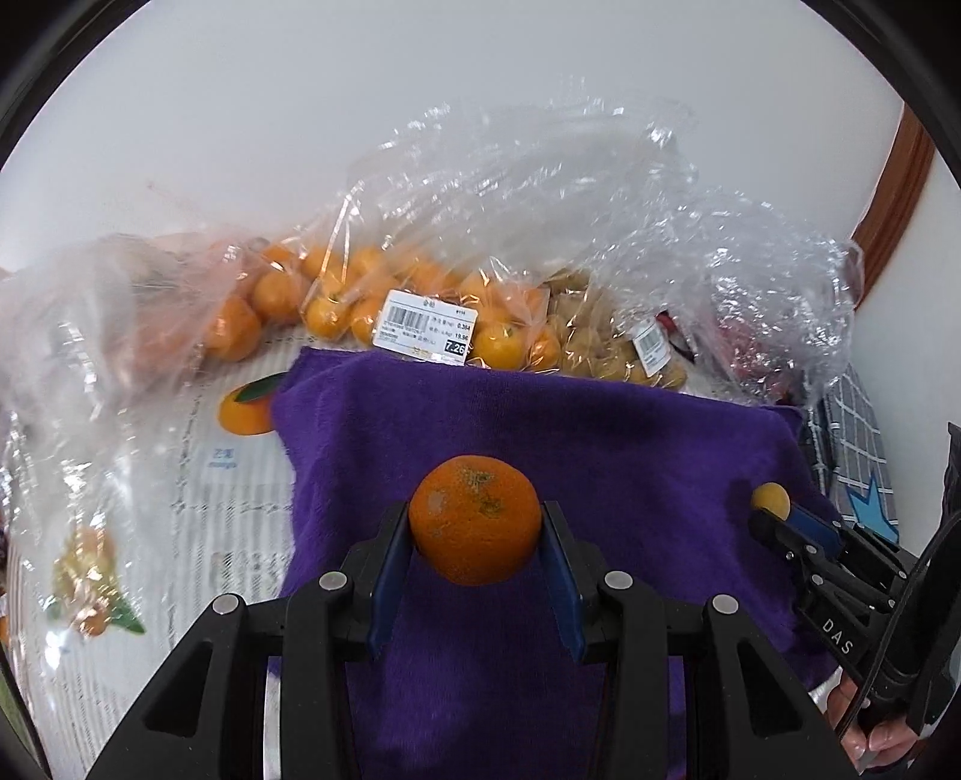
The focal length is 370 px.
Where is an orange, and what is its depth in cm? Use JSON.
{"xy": [475, 510], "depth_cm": 10.0}
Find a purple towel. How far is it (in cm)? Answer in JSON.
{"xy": [475, 689], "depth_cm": 12.5}
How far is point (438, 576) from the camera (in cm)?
15.2
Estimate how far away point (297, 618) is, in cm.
6.1
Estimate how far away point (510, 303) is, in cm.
22.2
